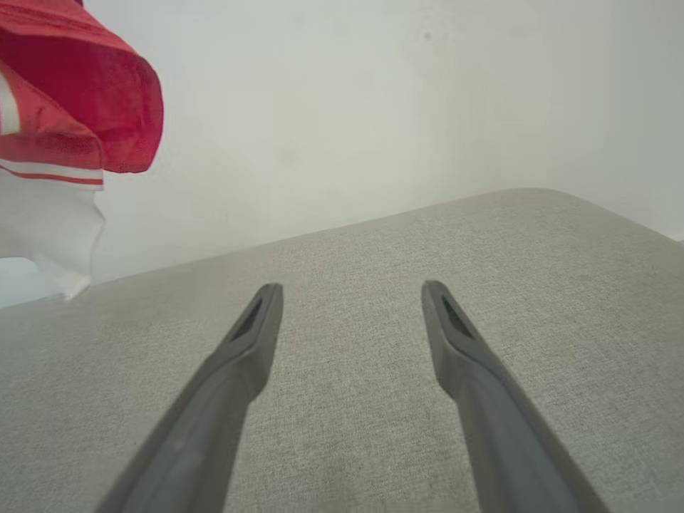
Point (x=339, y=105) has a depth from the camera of 54 cm.
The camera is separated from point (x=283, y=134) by 55 cm.
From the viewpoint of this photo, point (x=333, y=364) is 23 cm away.
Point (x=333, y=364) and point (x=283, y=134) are 42 cm apart.
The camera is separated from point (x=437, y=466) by 16 cm.
